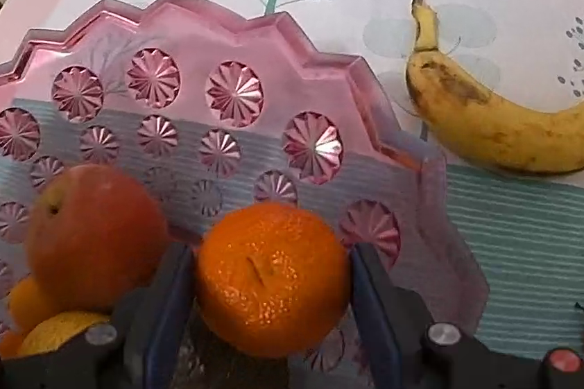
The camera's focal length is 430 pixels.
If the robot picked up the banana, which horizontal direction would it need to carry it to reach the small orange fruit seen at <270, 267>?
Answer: left
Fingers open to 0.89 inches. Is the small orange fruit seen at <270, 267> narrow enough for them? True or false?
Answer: false
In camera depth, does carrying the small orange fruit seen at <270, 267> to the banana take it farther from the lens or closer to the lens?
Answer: farther
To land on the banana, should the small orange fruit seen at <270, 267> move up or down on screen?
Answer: up
